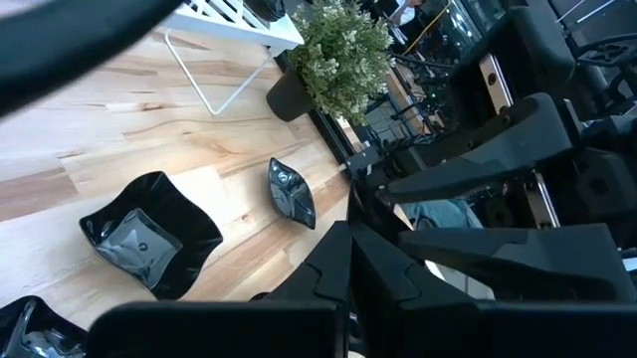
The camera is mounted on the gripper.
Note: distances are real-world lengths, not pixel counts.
the spot at pixel (364,85) to the spot at pixel (503,205) dist ... 35 cm
sensor-to-teardrop plate seen at (290,191) distance ... 45 cm
real distance the spot at pixel (529,143) to the teardrop plate seen at (290,191) ... 34 cm
the squarish plate seen at (149,234) observed depth ... 28 cm
